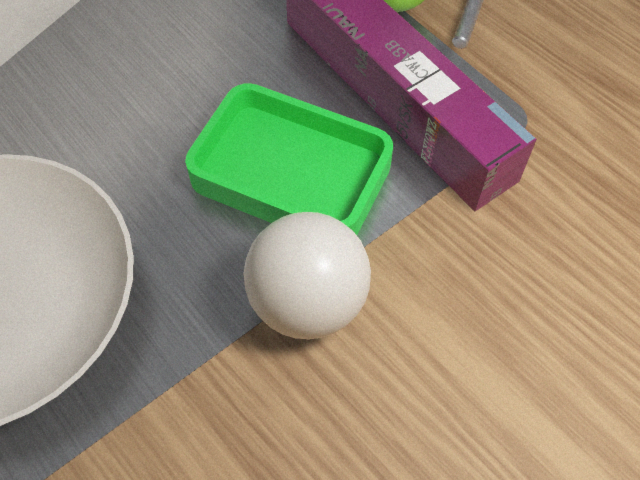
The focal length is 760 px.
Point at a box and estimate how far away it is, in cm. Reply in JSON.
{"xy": [418, 94], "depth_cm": 45.0}
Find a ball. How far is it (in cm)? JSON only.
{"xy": [307, 275], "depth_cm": 36.8}
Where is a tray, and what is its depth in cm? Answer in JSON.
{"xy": [288, 158], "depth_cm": 47.7}
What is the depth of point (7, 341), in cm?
41.4
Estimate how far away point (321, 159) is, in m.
0.477
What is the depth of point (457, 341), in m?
0.420
